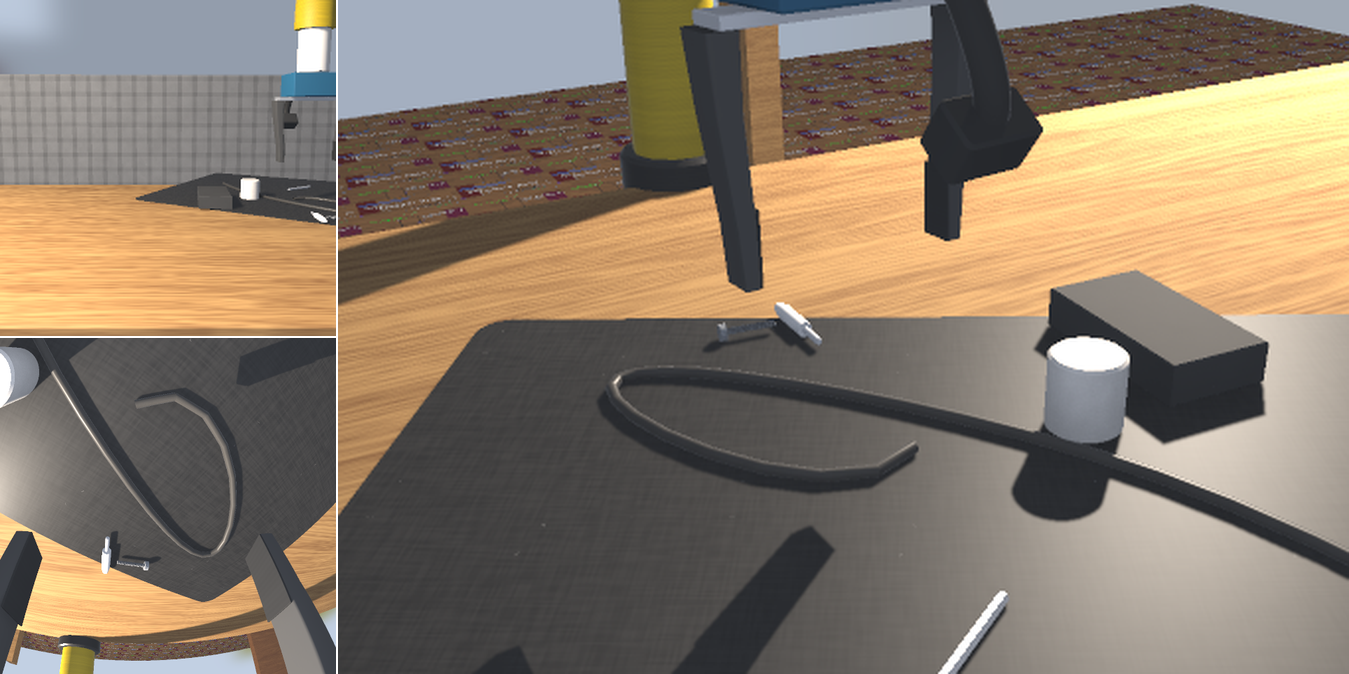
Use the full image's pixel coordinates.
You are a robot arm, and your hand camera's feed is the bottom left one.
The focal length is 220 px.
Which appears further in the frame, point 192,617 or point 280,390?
point 192,617

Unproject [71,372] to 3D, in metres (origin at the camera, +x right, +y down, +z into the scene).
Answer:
(-0.055, -0.083, 0.106)

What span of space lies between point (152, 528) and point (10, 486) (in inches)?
5.08

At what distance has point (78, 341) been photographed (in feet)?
0.312

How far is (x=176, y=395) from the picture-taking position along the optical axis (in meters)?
0.123

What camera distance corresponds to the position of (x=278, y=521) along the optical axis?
0.216 m

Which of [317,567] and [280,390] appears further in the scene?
[317,567]

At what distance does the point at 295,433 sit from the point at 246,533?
0.110 meters

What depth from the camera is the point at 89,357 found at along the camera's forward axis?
4.06 inches

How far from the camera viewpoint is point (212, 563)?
0.784 ft

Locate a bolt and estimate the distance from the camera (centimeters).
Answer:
(138,564), 21.2 centimeters

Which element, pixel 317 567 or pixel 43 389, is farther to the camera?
pixel 317 567

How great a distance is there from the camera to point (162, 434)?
0.143 meters

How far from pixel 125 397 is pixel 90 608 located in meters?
0.278

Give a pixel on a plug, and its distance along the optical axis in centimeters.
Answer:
(106, 556), 19.4 centimeters

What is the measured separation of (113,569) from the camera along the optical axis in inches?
8.82

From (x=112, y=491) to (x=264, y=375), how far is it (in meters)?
0.145

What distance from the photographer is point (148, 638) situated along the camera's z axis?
376 mm

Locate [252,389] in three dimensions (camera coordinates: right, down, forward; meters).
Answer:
(0.063, -0.080, 0.132)
